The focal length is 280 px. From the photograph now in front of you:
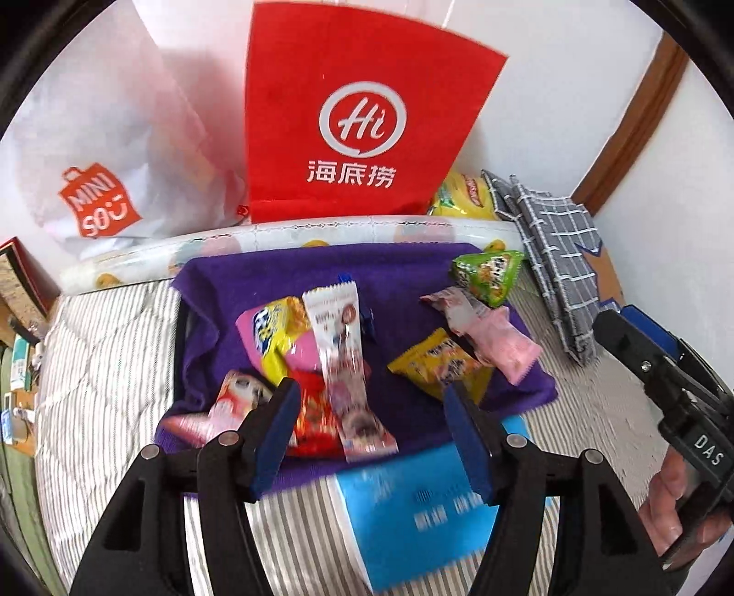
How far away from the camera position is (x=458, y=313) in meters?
0.270

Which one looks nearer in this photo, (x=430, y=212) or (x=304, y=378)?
(x=304, y=378)

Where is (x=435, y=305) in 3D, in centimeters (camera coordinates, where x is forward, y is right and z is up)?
(29.9, 6.7, 0.7)

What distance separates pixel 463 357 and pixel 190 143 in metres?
0.331

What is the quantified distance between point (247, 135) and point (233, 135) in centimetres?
9.9

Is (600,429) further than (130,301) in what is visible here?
Yes

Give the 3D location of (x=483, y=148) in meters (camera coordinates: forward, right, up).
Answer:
(0.394, 0.186, 0.277)

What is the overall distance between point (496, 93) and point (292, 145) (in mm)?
319

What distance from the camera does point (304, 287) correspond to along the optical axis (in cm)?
28.2

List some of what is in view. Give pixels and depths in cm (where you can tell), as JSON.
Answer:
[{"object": "long white-and-pink wafer packet", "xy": [341, 362], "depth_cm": 16.6}, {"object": "green triangular packet", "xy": [489, 275], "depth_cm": 27.4}, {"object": "purple towel", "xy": [404, 275], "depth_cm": 31.9}, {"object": "translucent white bag", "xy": [105, 151]}, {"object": "yellow-pink packet", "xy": [275, 335], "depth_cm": 18.8}, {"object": "striped bedding", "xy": [105, 376]}]

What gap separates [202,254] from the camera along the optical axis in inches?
9.33

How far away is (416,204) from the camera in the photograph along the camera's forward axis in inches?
13.02

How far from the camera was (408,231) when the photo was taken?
1.013 feet

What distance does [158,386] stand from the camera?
195mm

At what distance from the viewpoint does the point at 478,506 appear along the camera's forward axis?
0.482 ft

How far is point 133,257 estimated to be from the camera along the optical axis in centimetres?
21.3

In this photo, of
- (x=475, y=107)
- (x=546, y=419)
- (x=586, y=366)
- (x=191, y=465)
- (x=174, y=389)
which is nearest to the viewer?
(x=191, y=465)

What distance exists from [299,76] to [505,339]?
0.296 m
